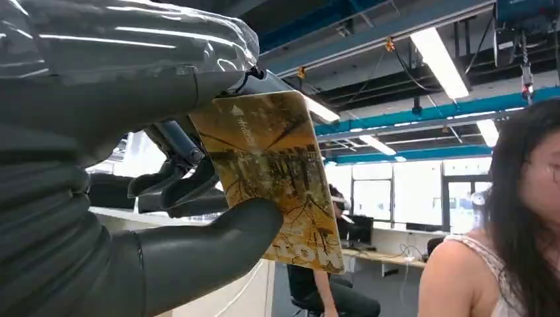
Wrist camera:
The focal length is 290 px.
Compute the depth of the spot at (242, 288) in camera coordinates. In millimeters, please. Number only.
468
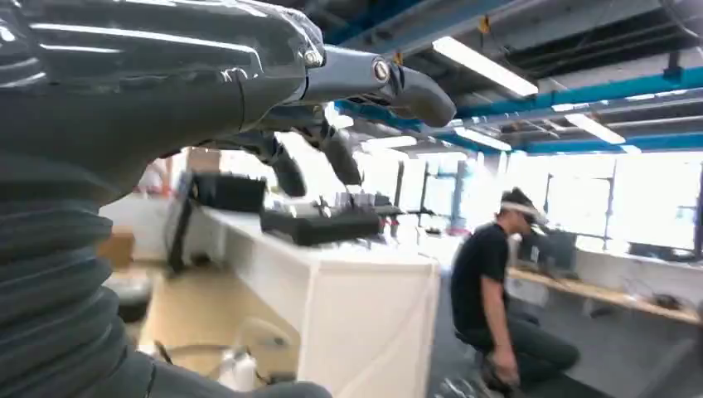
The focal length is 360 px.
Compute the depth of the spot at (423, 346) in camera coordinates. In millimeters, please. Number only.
479
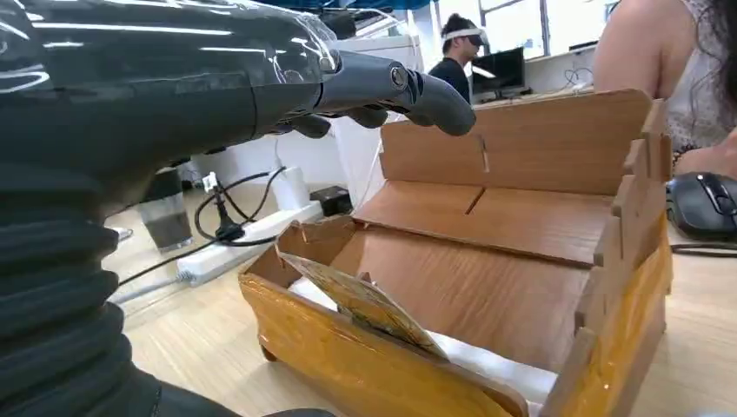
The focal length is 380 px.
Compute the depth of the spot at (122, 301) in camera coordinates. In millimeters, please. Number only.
434
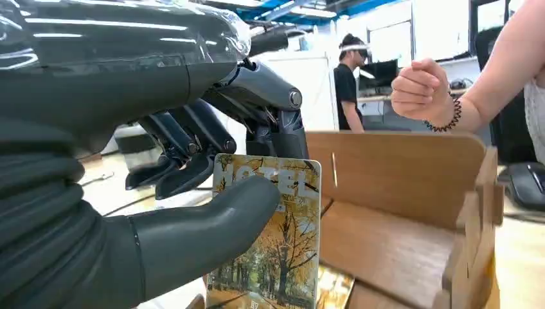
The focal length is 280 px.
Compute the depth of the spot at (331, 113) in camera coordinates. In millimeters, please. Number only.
628
